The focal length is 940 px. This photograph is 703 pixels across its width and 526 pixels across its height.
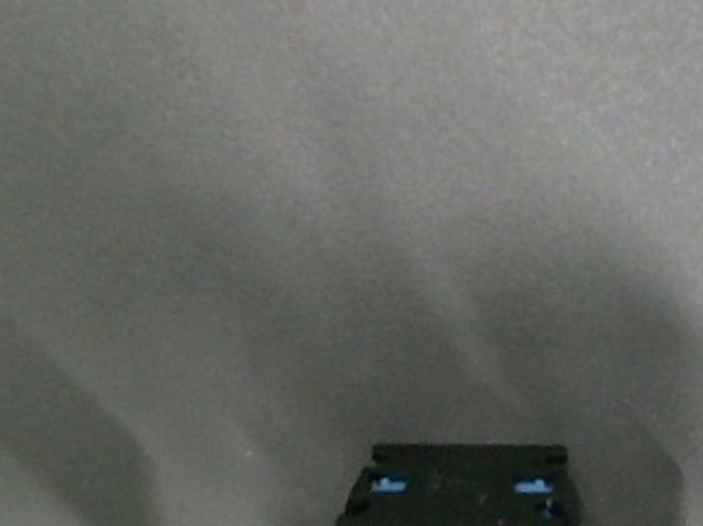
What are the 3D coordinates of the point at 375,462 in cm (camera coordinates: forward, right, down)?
(15.5, 0.4, 3.3)

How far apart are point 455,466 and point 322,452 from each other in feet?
0.081

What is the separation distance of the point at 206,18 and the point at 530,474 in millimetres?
84

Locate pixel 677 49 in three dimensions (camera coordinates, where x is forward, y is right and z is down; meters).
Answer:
(0.130, 0.047, -0.031)

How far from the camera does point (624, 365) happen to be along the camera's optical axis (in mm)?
144

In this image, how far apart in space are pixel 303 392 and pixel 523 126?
0.186 feet

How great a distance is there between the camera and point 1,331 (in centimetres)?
16.6

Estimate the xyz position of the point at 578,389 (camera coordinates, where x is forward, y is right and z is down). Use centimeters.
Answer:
(14.7, 3.6, 2.0)

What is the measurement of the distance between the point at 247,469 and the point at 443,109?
0.070m

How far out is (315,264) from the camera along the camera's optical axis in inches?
5.94

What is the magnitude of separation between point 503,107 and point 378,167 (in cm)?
2.1

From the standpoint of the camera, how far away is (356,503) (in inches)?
5.47

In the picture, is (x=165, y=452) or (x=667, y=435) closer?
(x=667, y=435)

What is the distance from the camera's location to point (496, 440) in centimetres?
15.2

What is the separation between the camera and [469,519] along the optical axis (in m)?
0.130

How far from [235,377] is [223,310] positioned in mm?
12

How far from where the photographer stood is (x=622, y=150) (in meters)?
0.135

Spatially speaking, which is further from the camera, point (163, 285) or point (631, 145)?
point (163, 285)

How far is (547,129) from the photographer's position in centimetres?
13.7

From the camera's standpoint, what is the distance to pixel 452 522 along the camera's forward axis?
5.12 inches
